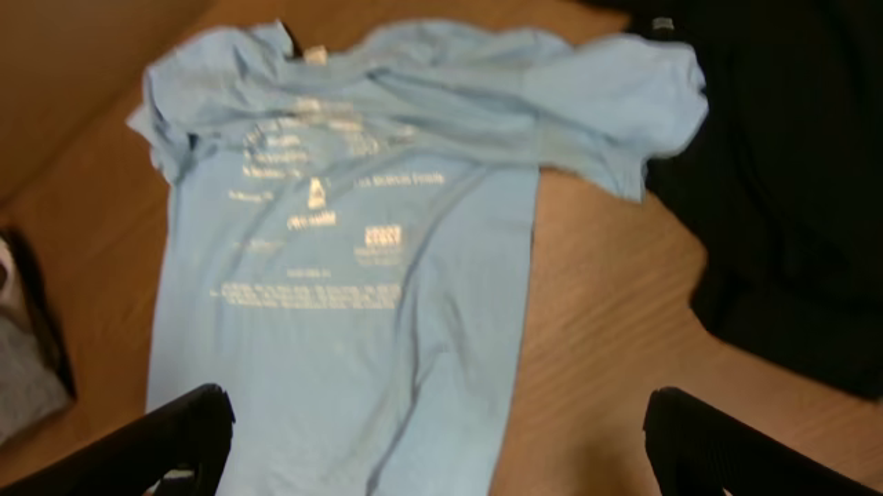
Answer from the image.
Project the fingertip-to-light blue T-shirt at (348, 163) vector onto the approach axis: how long is it? I need it in cm.
Answer: 41
For the light blue T-shirt, what's the left/right correction for the gripper? I need it in cm.
Answer: 10 left
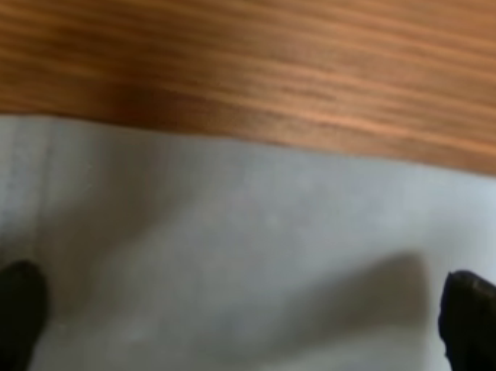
Project the fingertip-to-grey garment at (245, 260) vector onto the approach axis: how long is it? I need it in cm.
Answer: 1
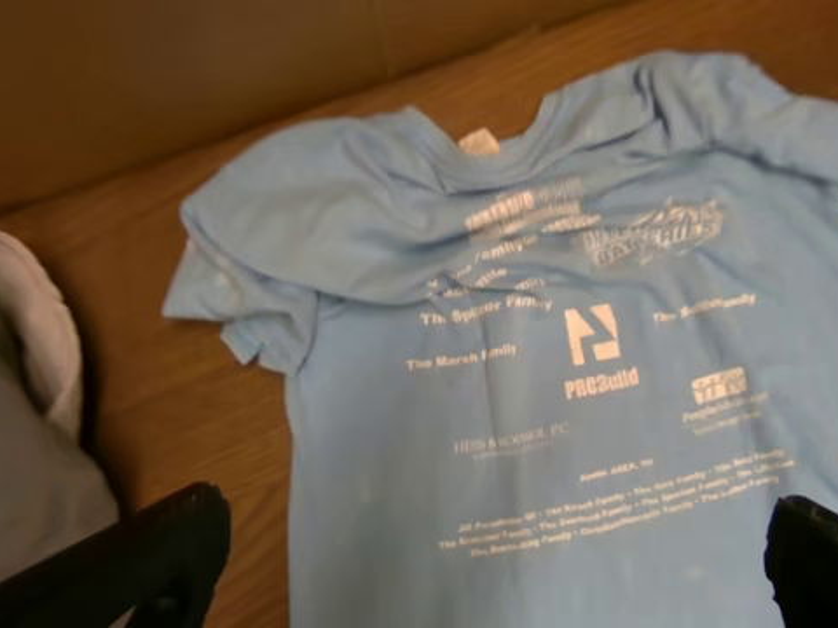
Project the fingertip-to-white tag vector onto the approach axis: how long is it? I need it in cm.
Answer: 37
